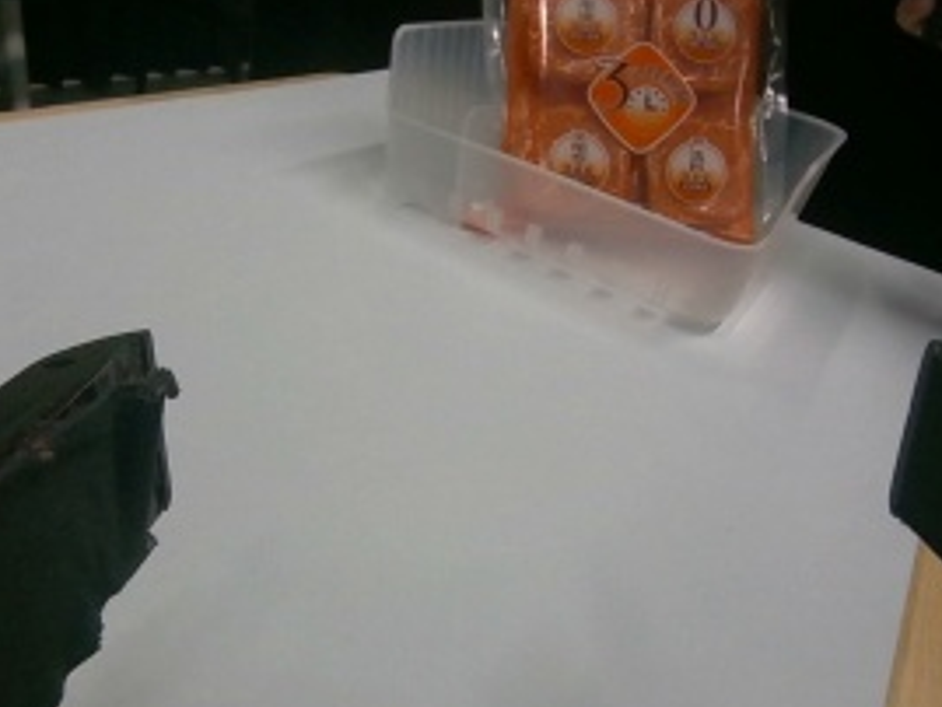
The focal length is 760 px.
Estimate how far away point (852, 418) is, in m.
0.343
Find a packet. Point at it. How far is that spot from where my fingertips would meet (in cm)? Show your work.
Where the fingertips would meet: pixel (523, 390), depth ≈ 11.4 cm
Packet: pixel (632, 5), depth ≈ 39.4 cm
Forward = object depth − fingertip depth = 39.4 − 11.4 = 28.0 cm
Right of the fingertips ≈ 8.0 cm
Down from the fingertips ≈ -18.2 cm
Distance = √(forward² + right² + down²) = √(28.0² + 8.0² + (-18.2)²) = 34.3 cm
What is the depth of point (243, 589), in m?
0.207
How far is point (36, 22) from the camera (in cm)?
210.1
